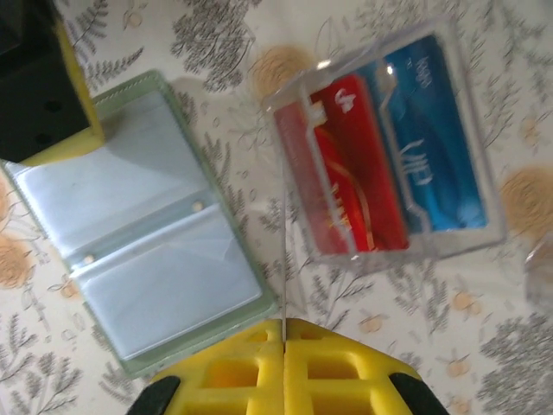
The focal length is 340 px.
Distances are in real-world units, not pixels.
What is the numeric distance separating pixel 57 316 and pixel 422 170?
22.7 cm

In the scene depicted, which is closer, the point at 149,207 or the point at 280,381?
the point at 280,381

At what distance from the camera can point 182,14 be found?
0.190m

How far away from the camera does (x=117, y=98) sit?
19.1 cm

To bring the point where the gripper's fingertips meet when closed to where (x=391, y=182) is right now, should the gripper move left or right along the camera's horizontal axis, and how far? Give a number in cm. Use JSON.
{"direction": "right", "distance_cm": 5.2}

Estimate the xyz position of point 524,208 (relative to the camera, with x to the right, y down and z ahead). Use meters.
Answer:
(0.158, 0.001, 0.215)

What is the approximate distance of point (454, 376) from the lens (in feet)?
0.743

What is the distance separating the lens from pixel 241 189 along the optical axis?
20.4 cm

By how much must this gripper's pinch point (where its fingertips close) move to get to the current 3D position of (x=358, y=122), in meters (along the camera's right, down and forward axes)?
(0.036, -0.076, 0.065)

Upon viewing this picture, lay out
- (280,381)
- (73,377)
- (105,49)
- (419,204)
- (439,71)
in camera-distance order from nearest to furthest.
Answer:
(280,381), (439,71), (419,204), (105,49), (73,377)

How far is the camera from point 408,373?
0.063 meters

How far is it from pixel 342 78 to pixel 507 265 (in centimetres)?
16.8

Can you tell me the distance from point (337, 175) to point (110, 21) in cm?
15.4

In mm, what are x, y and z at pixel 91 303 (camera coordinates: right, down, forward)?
(-111, 57, 198)

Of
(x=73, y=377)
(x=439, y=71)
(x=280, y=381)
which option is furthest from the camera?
(x=73, y=377)

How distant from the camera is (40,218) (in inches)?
7.43

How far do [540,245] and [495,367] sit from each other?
0.088 m

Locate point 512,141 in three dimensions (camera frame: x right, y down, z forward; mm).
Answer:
(147, -41, 209)

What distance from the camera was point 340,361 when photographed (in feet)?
0.232

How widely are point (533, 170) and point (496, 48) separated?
8.0 cm

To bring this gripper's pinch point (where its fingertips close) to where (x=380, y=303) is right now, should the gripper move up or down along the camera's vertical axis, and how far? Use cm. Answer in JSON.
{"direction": "down", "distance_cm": 2.7}

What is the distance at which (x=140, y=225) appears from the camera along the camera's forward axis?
19.3cm

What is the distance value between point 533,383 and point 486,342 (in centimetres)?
4.7

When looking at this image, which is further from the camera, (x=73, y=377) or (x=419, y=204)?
(x=73, y=377)

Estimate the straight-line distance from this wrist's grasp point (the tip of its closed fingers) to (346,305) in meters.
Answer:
0.132

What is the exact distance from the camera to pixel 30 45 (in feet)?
0.381

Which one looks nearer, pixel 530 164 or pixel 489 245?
pixel 489 245
